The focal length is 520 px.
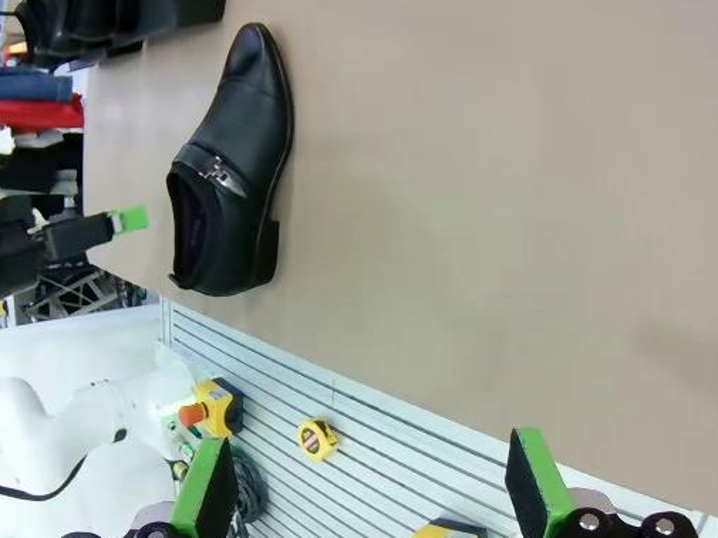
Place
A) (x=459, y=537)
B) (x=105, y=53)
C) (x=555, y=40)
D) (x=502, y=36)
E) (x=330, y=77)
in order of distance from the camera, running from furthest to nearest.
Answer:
(x=105, y=53)
(x=459, y=537)
(x=330, y=77)
(x=502, y=36)
(x=555, y=40)

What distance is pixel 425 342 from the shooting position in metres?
0.408

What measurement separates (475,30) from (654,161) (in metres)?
0.160

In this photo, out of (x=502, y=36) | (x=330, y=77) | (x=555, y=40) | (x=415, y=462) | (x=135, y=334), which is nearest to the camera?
(x=555, y=40)

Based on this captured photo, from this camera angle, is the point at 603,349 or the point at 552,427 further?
the point at 552,427

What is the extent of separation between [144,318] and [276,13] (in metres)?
1.861

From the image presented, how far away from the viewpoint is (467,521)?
559mm

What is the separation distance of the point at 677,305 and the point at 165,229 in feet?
2.068

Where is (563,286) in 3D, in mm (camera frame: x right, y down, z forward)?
(136, 10, 325)

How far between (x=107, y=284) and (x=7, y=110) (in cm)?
214.6

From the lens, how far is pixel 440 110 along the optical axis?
0.375 meters

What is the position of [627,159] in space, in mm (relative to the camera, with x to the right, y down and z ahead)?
(166, -70, 286)

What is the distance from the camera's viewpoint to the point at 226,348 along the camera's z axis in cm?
87.2

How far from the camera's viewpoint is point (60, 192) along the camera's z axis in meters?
1.603

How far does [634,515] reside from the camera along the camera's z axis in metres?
0.414

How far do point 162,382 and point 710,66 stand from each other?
37.08 inches

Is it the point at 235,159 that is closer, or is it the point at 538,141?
the point at 538,141

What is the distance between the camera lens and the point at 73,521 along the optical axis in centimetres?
182.7

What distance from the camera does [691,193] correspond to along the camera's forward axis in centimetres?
26.0

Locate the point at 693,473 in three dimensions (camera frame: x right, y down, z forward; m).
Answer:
(0.217, 0.130, 0.266)

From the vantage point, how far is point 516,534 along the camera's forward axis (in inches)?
20.01

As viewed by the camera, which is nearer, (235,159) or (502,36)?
(502,36)

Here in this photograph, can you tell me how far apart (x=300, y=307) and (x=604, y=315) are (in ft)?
0.968
